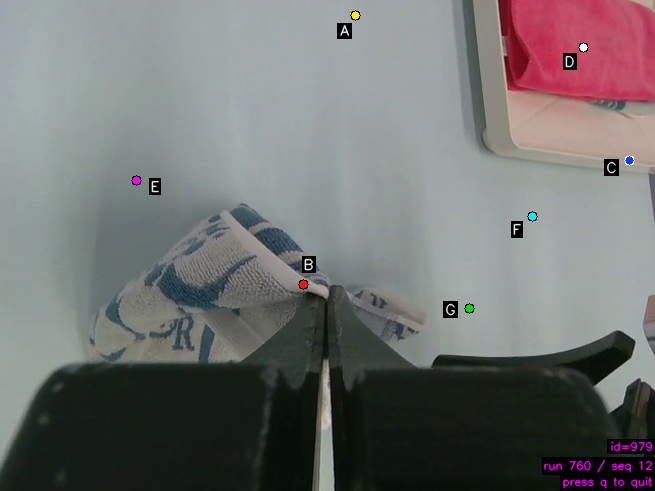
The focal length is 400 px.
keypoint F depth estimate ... 49 cm
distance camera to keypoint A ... 40 cm
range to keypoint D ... 48 cm
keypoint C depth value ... 55 cm
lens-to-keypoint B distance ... 14 cm
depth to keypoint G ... 43 cm
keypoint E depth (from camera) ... 30 cm
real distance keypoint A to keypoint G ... 33 cm
